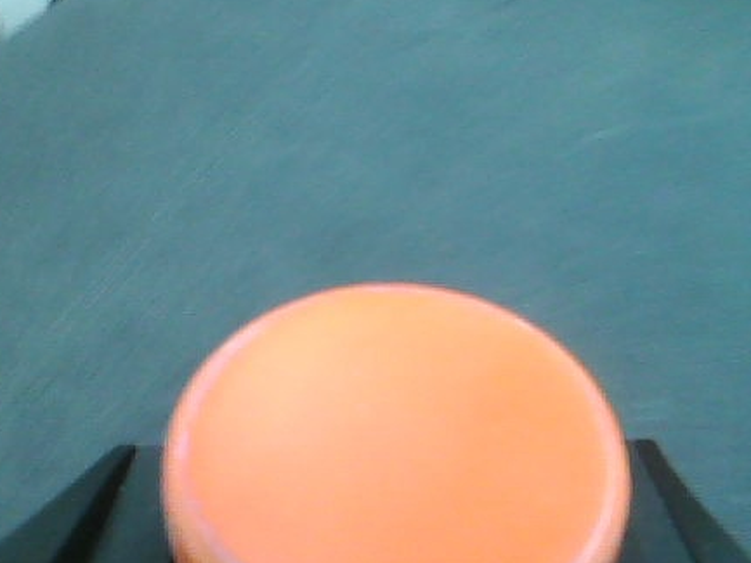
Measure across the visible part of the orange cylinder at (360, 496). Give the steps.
True size ≈ 4.4 cm
Endpoints: (163, 496), (628, 496)
Apparent size = 628 - 163 = 465 px
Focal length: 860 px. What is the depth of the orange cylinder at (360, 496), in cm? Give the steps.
Depth = focal length × true size / apparent size = 860 × 4.4 / 465 = 8.1 cm
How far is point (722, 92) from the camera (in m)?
0.340
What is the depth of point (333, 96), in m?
0.327
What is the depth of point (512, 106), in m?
0.326
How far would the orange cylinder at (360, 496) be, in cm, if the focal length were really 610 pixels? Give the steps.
Depth = focal length × true size / apparent size = 610 × 4.4 / 465 = 5.8 cm
